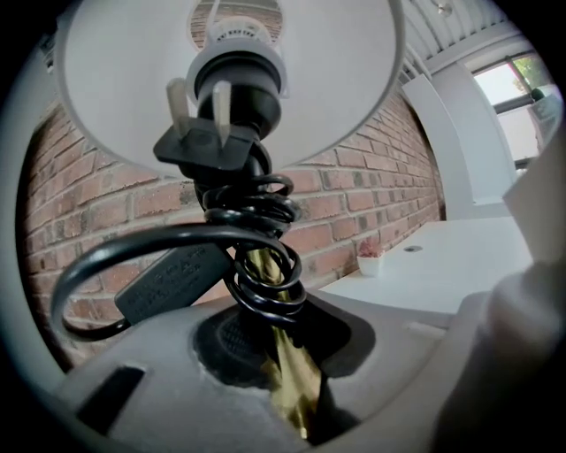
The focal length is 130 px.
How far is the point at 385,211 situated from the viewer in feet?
1.19

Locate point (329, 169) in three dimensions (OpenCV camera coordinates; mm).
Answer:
(105, -127, 286)

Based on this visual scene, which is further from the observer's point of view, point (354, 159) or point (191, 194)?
point (354, 159)

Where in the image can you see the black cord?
(257,257)

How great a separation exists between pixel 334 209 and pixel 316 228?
6.7cm

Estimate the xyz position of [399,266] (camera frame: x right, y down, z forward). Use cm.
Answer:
(27.3, 10.0, 24.9)

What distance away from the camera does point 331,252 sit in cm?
27.6

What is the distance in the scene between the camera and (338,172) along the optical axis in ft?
0.97

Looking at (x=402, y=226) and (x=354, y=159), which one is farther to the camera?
(x=402, y=226)

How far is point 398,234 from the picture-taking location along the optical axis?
1.286 feet

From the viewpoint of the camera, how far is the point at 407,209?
1.424 feet

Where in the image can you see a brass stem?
(285, 372)

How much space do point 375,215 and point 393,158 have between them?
316mm

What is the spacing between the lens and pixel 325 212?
0.900ft

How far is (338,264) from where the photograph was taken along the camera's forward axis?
28.2cm

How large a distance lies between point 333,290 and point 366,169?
341 millimetres

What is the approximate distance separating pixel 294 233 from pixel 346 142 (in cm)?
29.6

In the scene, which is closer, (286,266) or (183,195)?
(286,266)

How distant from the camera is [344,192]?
11.76 inches
